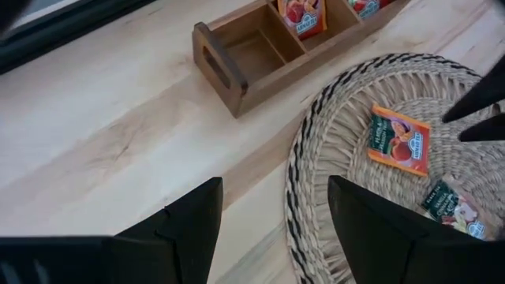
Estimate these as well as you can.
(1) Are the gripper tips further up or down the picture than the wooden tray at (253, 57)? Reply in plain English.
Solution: In the picture, the gripper tips appear further down.
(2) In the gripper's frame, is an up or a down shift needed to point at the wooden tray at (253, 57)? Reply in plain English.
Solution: In the gripper's frame, pointing straight at the wooden tray at (253, 57) requires the gripper to move up.
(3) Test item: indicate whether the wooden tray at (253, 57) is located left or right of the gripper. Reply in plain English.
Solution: With the gripper as reference, the wooden tray at (253, 57) sits to the left.
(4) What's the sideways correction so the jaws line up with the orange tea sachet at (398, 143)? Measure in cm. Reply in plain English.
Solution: Measured left/right from the fingertips, the orange tea sachet at (398, 143) sits 14.8 centimeters to the right.
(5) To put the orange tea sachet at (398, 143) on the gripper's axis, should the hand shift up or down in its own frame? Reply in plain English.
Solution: To aim directly at the orange tea sachet at (398, 143), the end effector must shift, in its own frame, down.
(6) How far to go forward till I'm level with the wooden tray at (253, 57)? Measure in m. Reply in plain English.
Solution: The axial distance from the jaws to the wooden tray at (253, 57) is 0.193 meters.
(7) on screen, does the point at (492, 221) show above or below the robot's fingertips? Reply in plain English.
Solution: The point at (492, 221) appears below the robot's fingertips in the frame.
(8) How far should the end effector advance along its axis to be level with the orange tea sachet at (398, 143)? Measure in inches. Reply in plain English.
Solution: The orange tea sachet at (398, 143) lies ahead of the gripper tips, along the gripper axis, by 6.5 inches.
